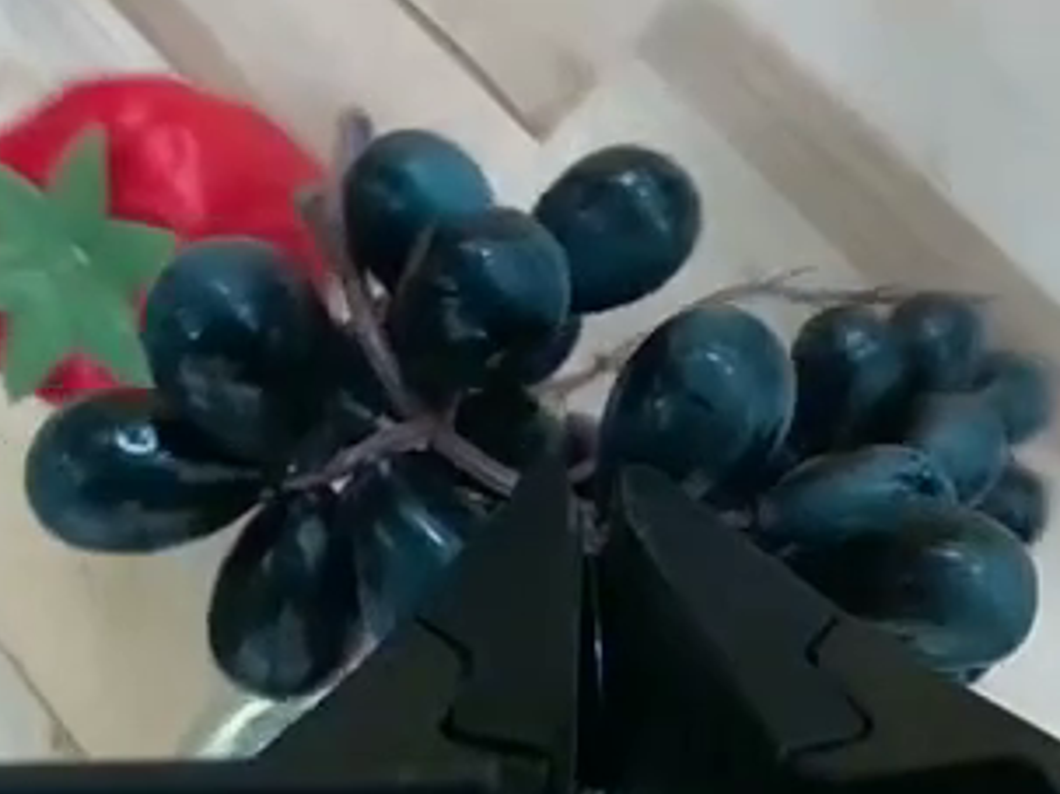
Input: What is the maximum extent of the fruit @ [134, 487]?
Output: 2.3 centimeters
Input: The fruit @ [134, 487]: how wide?
Output: 1.6 centimeters
